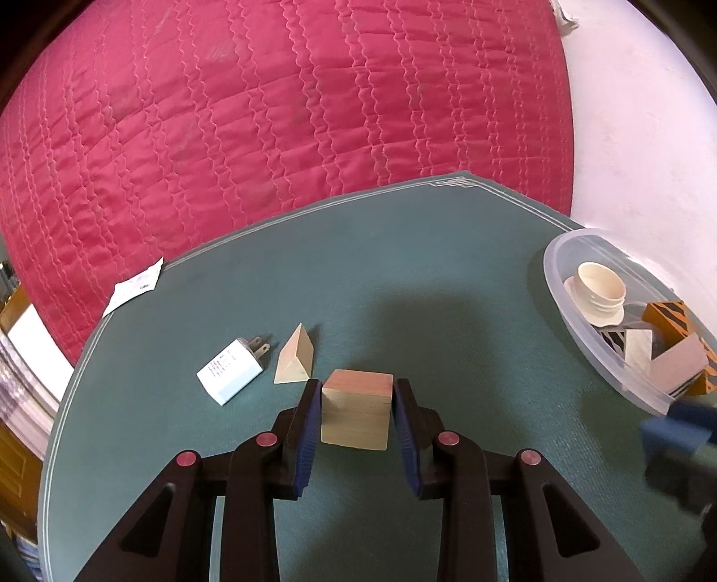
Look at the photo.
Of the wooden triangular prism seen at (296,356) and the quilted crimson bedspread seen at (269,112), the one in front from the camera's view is the wooden triangular prism.
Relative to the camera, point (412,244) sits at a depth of 29.5 cm.
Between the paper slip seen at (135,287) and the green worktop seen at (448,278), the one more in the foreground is the green worktop.
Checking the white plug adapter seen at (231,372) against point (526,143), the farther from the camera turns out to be point (526,143).
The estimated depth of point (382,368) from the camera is 17.9 cm.
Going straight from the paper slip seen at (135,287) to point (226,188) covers 25.0 cm.
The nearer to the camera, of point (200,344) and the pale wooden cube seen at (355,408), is the pale wooden cube seen at (355,408).
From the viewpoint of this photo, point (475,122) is 47.2 cm away.
